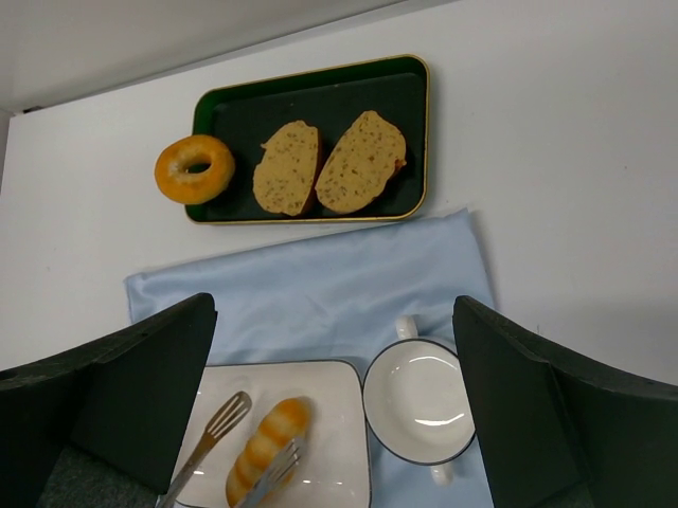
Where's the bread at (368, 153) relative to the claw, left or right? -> right
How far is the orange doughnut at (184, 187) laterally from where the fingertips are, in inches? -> left 7.6 in
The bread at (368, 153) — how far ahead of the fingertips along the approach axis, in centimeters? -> 28.0 cm
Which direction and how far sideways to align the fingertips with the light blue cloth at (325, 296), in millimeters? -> left 20 mm
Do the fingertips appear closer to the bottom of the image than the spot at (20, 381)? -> no
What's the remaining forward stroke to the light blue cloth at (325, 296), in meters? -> 0.174 m
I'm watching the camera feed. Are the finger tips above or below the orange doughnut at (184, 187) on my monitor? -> below
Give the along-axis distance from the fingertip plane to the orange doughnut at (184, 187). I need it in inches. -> 11.7 in
